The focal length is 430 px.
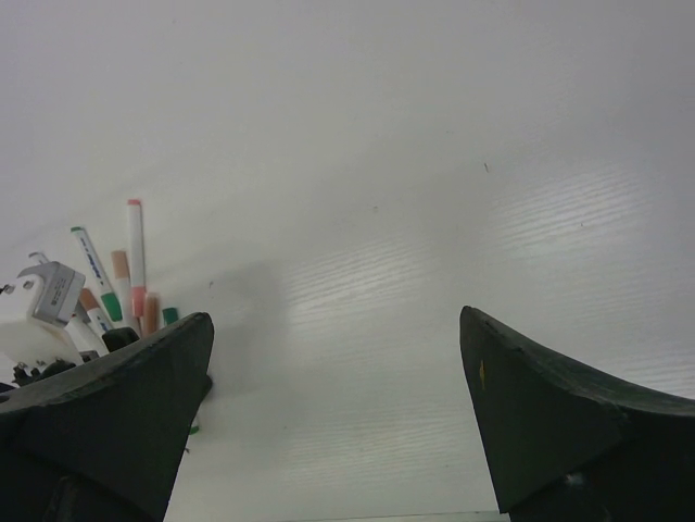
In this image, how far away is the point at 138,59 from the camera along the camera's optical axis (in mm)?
463

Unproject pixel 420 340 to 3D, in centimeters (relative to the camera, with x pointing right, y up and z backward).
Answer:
(5.5, -6.0, -33.3)

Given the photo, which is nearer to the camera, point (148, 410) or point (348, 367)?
point (148, 410)

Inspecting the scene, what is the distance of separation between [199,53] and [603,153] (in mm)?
381

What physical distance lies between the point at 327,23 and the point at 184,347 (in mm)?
350

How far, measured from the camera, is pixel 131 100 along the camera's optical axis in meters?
0.463

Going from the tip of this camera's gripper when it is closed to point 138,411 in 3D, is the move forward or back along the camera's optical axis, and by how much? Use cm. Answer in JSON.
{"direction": "back", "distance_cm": 5.2}

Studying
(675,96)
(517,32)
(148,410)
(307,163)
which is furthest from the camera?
(307,163)

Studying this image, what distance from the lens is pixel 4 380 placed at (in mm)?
513

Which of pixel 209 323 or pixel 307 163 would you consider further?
pixel 307 163

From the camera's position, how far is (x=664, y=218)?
0.915ft

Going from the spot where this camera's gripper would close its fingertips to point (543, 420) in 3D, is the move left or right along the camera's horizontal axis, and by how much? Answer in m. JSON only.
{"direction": "right", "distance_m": 0.044}

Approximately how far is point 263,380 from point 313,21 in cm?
32.6

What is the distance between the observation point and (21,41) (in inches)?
21.39

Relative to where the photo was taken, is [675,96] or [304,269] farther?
[304,269]

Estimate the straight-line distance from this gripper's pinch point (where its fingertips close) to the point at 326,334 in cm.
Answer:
21.8

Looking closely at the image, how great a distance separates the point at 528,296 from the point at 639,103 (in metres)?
0.150

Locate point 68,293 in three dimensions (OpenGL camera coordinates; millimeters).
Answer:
(-193, -20, -291)

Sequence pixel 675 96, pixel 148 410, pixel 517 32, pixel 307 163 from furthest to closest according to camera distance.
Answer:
pixel 307 163, pixel 517 32, pixel 675 96, pixel 148 410

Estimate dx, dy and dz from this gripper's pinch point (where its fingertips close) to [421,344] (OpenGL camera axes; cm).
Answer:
(6.1, -4.3, -18.3)

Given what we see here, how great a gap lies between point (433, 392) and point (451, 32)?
28.2 centimetres

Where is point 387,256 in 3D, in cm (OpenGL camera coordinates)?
(3.0, 0.6, -34.7)

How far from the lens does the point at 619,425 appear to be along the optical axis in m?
0.061

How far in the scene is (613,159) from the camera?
291 millimetres

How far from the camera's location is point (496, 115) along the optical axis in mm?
321

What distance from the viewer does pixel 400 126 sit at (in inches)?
13.73

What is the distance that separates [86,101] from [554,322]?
538 millimetres
